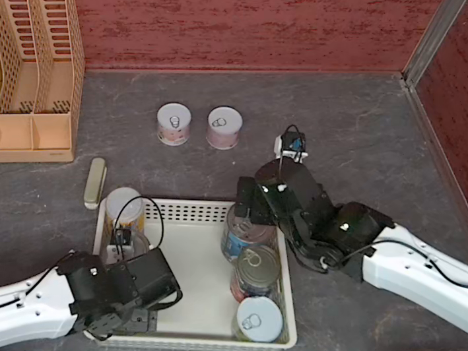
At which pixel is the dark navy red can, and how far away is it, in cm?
(258, 272), 80.1 cm
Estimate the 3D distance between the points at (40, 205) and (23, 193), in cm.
4.9
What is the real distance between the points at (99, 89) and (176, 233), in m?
0.43
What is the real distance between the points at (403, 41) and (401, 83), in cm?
11.6
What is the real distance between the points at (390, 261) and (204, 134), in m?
0.60
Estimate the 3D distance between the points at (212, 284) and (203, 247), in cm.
8.0
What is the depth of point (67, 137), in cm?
102.4
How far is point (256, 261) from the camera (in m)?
0.80
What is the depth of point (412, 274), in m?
0.51
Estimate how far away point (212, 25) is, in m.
1.16
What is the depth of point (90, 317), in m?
0.54
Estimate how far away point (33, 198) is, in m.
1.00
